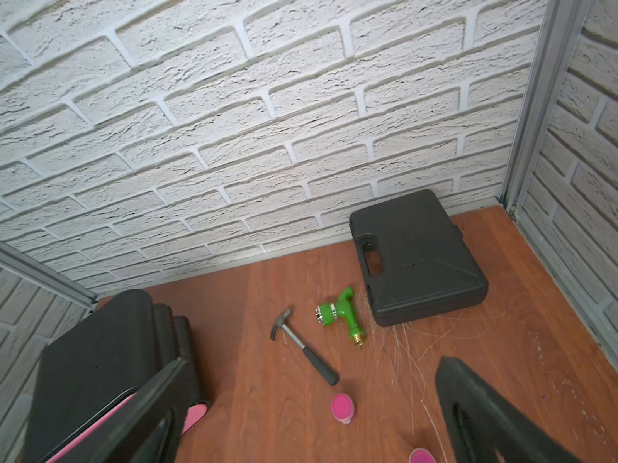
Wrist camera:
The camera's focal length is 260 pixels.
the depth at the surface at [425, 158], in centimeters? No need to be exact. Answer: Approx. 49 cm
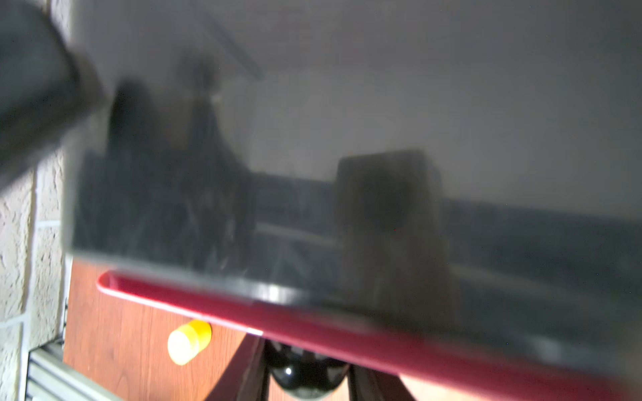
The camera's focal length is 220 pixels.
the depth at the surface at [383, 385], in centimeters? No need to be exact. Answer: Approx. 6 cm
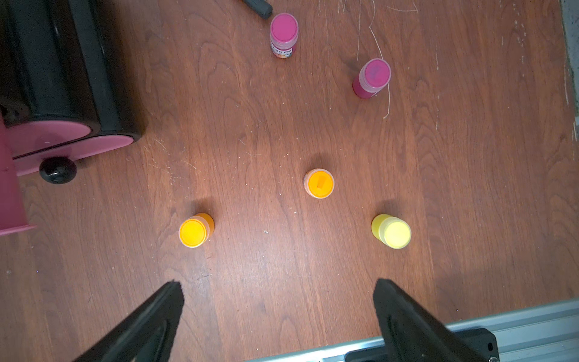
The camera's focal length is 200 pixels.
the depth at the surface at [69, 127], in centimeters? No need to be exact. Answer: Approx. 18 cm
